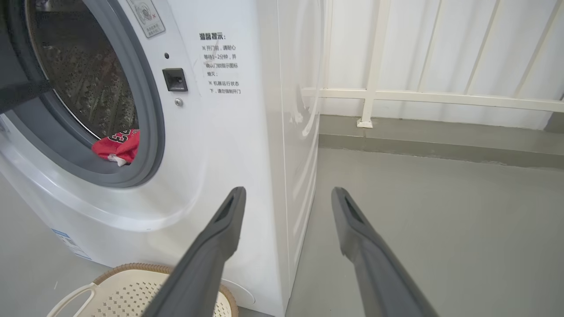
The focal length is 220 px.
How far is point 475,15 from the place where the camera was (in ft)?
2.58

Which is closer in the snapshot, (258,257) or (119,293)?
(258,257)

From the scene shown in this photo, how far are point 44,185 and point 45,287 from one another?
355 millimetres

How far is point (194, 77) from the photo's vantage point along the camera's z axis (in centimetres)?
18.9

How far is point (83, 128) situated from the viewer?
42.1cm

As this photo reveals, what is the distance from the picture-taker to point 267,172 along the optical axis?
0.23 m

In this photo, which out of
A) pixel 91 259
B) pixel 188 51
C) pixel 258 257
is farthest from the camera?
pixel 91 259

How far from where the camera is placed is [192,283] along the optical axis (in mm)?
63

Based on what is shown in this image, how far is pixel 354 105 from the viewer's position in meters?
1.13

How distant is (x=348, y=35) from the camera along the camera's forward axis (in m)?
0.96

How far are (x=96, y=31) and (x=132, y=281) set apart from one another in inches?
23.91

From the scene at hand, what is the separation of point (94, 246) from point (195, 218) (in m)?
0.38

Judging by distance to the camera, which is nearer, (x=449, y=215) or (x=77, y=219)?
(x=77, y=219)

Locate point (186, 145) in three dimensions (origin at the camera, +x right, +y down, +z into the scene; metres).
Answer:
(-0.115, -0.037, 0.261)

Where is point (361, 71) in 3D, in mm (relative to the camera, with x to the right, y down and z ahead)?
(385, -504, 1017)

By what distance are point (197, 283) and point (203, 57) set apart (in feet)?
0.58

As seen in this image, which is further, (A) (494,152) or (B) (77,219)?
(A) (494,152)

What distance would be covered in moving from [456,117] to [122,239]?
56.32 inches

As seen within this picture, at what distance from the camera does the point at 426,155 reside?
0.96 m

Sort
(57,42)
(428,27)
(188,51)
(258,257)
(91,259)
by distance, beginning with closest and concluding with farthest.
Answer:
1. (188,51)
2. (258,257)
3. (57,42)
4. (91,259)
5. (428,27)

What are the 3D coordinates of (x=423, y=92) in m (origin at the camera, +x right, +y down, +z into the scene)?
(0.656, -0.389, 0.971)

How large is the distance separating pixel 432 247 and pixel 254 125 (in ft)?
2.08

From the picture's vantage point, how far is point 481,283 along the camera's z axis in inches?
19.36
